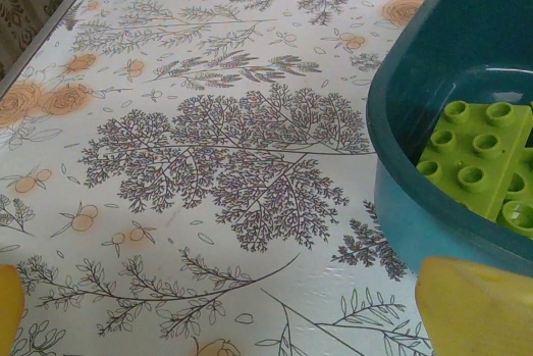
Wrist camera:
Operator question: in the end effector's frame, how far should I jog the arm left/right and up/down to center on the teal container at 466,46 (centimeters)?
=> The gripper should go 12.7 centimeters to the right and 2.6 centimeters up.
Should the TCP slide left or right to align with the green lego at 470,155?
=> Right, as far as I can tell.
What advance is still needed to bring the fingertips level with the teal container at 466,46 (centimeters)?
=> Estimated 13.0 centimeters.
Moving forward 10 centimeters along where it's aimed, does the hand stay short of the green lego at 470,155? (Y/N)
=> N
